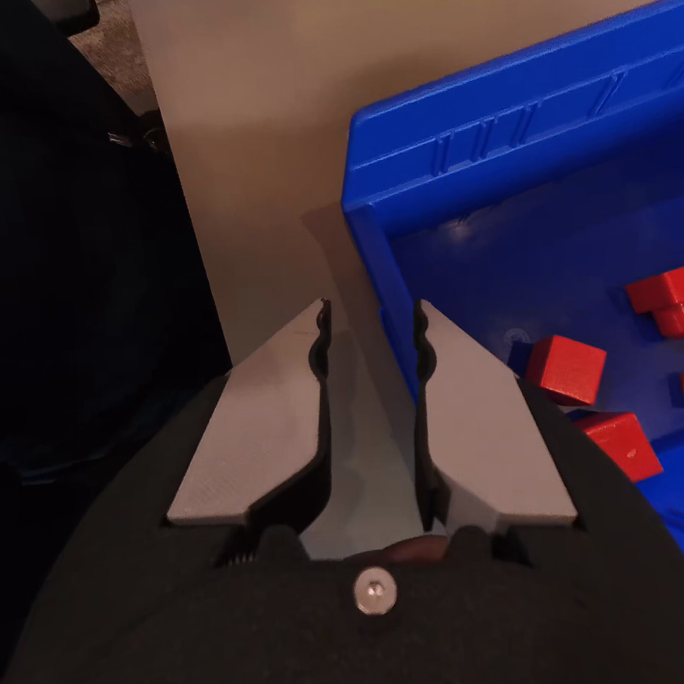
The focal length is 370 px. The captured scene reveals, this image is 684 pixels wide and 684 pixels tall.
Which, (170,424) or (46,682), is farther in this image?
(170,424)

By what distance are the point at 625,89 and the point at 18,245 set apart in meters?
0.372

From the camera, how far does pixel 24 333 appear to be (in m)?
0.265

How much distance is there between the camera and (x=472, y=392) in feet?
0.284

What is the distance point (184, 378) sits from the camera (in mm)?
396

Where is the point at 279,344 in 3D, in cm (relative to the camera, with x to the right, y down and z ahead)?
(-1.7, 0.1, 10.8)

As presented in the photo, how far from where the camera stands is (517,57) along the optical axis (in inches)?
5.80

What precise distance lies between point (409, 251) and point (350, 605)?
0.219 metres

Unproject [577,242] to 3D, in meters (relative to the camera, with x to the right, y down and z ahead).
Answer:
(0.155, -0.066, 0.229)

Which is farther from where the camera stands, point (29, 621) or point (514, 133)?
point (514, 133)

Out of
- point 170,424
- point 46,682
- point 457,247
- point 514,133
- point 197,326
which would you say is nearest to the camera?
point 46,682

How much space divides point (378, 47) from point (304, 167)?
117 millimetres

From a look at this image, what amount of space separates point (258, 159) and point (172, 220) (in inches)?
5.47

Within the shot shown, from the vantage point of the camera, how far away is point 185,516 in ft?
0.214

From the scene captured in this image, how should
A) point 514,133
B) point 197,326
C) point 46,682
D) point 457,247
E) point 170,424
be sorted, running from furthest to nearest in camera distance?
point 197,326
point 457,247
point 514,133
point 170,424
point 46,682

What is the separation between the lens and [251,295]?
0.253 meters

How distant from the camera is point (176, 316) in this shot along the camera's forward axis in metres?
0.370

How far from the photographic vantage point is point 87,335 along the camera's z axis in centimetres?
30.5

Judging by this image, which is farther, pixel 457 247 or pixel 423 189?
pixel 457 247

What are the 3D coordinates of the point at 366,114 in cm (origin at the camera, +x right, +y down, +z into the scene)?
(1.1, -9.5, 15.2)

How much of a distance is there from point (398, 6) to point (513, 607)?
15.20 inches

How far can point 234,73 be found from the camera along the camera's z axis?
0.292m

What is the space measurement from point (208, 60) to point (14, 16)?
0.388ft
